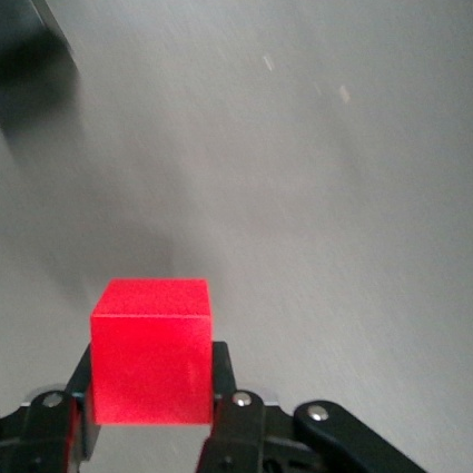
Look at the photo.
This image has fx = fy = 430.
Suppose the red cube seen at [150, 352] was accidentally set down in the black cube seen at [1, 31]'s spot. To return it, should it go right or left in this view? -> right
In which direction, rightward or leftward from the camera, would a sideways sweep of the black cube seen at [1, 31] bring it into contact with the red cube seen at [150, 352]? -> rightward
